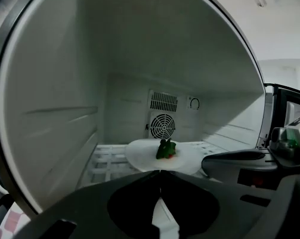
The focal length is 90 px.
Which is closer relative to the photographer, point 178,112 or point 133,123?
point 133,123

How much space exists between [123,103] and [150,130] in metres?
0.10

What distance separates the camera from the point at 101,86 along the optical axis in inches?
6.81

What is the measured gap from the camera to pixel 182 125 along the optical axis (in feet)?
0.95

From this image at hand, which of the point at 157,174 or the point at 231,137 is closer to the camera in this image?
the point at 157,174

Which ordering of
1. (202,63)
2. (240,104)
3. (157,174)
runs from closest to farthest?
1. (157,174)
2. (202,63)
3. (240,104)

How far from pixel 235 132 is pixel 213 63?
0.680 ft

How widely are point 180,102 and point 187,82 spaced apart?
0.229 feet

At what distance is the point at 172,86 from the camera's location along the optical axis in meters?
0.25

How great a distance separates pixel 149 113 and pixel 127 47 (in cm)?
16.2

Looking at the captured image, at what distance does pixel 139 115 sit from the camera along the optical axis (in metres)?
0.24

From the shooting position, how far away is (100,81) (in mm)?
162

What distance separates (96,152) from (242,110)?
37.0 cm

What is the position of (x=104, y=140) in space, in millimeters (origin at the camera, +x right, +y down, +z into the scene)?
(-115, 50, 214)

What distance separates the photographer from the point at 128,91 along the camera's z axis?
0.718 feet

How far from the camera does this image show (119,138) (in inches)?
8.94

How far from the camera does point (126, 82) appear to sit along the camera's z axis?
0.21 meters

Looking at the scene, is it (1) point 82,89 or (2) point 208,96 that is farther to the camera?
(2) point 208,96

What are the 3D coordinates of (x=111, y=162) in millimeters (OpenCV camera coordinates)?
(-68, 71, 139)

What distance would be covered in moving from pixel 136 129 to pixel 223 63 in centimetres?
23.3

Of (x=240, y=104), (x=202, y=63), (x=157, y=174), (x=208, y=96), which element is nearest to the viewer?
(x=157, y=174)

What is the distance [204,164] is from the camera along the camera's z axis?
0.12 meters

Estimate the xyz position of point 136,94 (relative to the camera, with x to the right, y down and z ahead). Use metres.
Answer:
(-0.034, -0.063, 0.227)
